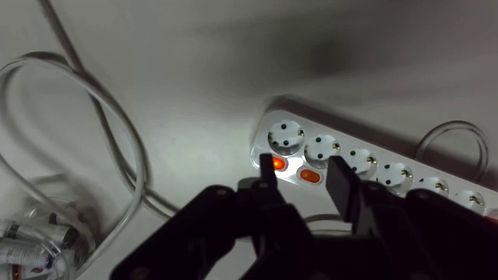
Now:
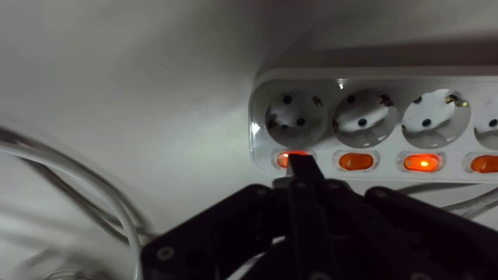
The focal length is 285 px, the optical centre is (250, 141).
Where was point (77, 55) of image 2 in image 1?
[168, 53]
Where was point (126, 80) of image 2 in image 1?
[190, 79]
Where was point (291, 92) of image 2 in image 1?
[287, 123]
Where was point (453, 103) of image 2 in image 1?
[370, 162]
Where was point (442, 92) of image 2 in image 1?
[365, 152]
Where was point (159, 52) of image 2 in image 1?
[218, 71]
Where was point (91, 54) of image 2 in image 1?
[177, 56]
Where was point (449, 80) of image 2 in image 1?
[370, 146]
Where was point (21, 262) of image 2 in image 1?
[31, 177]
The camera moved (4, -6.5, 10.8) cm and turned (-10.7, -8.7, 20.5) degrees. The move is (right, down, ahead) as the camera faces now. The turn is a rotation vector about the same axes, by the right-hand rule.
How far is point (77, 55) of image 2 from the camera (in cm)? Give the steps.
Match in image 1: (168, 53)
Lens distortion: small
Without the rotation = (168, 53) rotated by (10.7, 8.7, -20.5) degrees = (173, 25)
Shift in x = 173 − 77 = 96 px
Pixels from centre = 173 − 250 = -77 px
Depth = (focal length × move right − pixels from centre × move ahead) / shift = (285 × 4 − (-77) × 10.8) / 96 = (1140 − (-831.6)) / 96 = 1971.6 / 96 = 20.5 cm
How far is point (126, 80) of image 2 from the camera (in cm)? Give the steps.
Match in image 1: (190, 79)
Lens distortion: small
Without the rotation = (190, 79) rotated by (10.7, 8.7, -20.5) degrees = (204, 42)
Shift in x = 204 − 126 = 78 px
Pixels from centre = 204 − 250 = -46 px
Depth = (focal length × move right − pixels from centre × move ahead) / shift = (285 × 4 − (-46) × 10.8) / 78 = (1140 − (-496.8)) / 78 = 1636.8 / 78 = 21.0 cm
